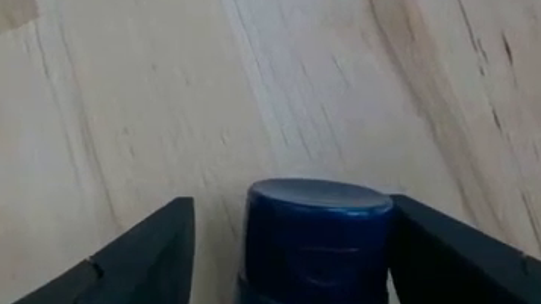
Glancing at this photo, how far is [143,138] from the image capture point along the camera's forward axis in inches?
4.94

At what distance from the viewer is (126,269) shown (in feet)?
0.23

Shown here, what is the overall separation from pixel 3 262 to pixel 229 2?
0.09m

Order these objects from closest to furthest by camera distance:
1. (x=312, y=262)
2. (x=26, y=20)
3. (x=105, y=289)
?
(x=105, y=289) → (x=312, y=262) → (x=26, y=20)

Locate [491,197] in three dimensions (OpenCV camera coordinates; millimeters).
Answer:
(49, 10, 111)

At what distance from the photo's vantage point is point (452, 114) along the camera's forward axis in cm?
11.3

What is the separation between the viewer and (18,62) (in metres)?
0.13

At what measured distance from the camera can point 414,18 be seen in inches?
4.57

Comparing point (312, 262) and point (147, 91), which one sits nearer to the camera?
point (312, 262)

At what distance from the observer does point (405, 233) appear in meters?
0.10

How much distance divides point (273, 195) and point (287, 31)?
0.05m

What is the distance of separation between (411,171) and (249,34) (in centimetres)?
5.1

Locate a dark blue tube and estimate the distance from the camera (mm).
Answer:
(309,272), 86 mm

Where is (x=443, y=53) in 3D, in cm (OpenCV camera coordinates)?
(4.0, -2.3, 11.4)

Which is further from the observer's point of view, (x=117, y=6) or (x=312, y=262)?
(x=117, y=6)

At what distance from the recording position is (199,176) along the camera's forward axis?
122 millimetres

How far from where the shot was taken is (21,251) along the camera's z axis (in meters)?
0.13
